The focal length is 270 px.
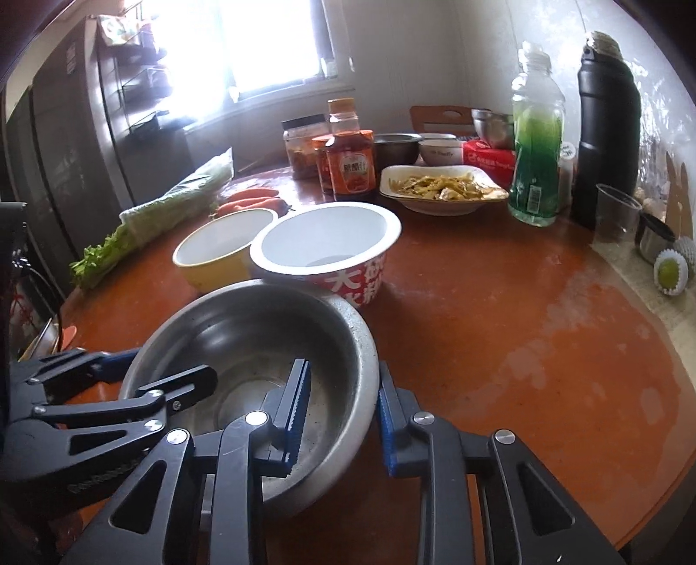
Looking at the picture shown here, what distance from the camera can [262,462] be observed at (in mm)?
66

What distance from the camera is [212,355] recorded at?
162 mm

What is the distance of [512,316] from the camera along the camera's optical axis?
0.169 meters

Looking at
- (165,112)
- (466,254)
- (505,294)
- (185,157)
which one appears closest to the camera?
(505,294)

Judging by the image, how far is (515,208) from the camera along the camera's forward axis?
0.273 metres

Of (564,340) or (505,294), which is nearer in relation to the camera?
(564,340)

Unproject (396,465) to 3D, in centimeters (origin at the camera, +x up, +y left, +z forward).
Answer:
(-4.9, -1.5, 6.5)

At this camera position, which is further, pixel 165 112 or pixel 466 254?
pixel 165 112

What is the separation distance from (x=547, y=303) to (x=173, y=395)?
10.30 inches

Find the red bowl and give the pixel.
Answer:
(331, 256)

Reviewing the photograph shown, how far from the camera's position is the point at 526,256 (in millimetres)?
221

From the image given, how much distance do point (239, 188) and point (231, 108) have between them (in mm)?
915

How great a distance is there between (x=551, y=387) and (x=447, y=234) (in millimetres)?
193

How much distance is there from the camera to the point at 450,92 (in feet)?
3.375

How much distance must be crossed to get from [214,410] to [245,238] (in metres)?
0.193

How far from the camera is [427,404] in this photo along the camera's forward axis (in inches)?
5.28

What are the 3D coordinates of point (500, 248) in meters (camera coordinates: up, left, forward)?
(0.050, -0.160, 0.237)

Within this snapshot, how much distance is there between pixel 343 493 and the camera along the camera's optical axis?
0.103 meters
